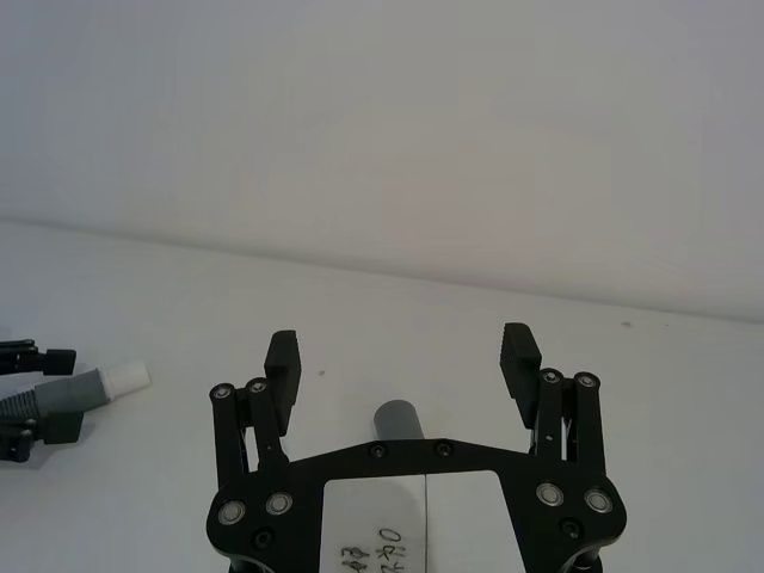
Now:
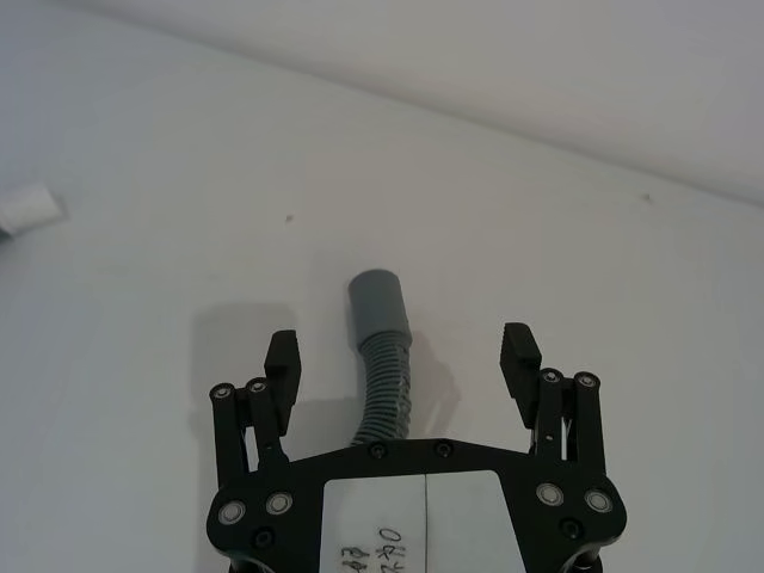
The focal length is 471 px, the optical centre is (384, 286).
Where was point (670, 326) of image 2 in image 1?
[648, 426]
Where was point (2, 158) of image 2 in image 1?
[109, 346]
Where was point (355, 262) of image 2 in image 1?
[376, 399]
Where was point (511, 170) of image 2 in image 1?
[498, 319]
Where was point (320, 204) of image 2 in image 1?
[346, 359]
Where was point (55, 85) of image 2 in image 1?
[148, 294]
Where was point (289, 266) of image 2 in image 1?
[324, 407]
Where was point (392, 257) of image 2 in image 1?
[406, 393]
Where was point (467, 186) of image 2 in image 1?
[463, 335]
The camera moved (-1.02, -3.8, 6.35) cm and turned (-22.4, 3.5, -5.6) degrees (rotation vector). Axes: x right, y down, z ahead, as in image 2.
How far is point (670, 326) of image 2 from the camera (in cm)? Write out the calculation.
Same point in image 1: (648, 426)
Lens distortion: small
Corrected for the turn = (648, 426) rotated by (22.4, -3.5, 5.6) degrees = (596, 258)
Parallax in x = 596 - 670 = -74 px
Pixels from centre = 596 - 384 = 212 px
Depth = (focal length × move right - pixels from centre × move ahead) / parallax = (471 × (-1.02) - 212 × 6.35) / (-74) = (-480.42 - 1346.2) / (-74) = -1826.62 / (-74) = 24.7 cm
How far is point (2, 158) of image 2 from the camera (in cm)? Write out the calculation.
Same point in image 1: (109, 346)
Lens distortion: small
Corrected for the turn = (109, 346) rotated by (22.4, -3.5, 5.6) degrees = (61, 126)
Parallax in x = 61 - 2 = 59 px
Pixels from centre = 61 - 384 = -323 px
Depth = (focal length × move right - pixels from centre × move ahead) / parallax = (471 × (-1.02) - (-323) × 6.35) / 59 = (-480.42 - (-2051.05)) / 59 = 1570.63 / 59 = 26.6 cm
